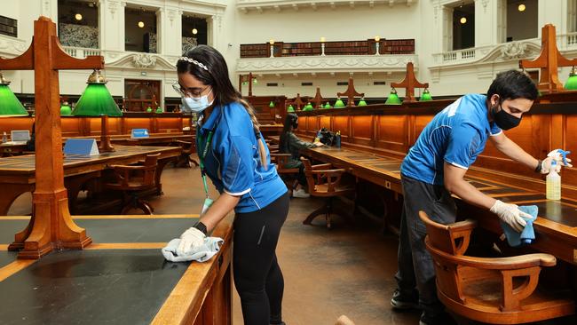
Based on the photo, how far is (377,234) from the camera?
4.88 m

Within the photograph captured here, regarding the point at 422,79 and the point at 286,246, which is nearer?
the point at 286,246

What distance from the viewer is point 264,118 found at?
16703mm

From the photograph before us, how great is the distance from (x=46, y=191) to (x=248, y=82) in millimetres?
18243

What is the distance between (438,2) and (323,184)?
17.0 metres

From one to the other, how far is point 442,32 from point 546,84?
17827mm

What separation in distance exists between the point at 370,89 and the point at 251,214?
20.1 meters

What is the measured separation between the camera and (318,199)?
273 inches

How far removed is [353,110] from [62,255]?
5.44 meters

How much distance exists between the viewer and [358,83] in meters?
21.2

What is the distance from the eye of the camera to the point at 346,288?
11.0 feet

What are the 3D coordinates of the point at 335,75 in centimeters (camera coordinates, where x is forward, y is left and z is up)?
(2136, -224, 407)

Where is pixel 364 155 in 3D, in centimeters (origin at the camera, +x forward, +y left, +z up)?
(556, -93, 8)

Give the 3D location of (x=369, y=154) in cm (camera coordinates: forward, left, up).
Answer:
(566, -101, 9)

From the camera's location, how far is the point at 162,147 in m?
7.12

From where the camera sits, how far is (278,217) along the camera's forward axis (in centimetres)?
174

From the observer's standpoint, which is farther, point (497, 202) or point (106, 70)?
point (106, 70)

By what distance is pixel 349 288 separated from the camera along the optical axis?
333 centimetres

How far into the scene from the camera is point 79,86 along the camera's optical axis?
720 inches

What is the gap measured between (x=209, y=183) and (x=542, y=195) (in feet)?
23.1

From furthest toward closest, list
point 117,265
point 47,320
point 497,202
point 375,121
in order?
point 375,121 → point 497,202 → point 117,265 → point 47,320

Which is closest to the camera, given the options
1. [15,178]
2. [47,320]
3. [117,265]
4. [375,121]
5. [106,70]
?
[47,320]

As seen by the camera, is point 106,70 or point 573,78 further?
point 106,70
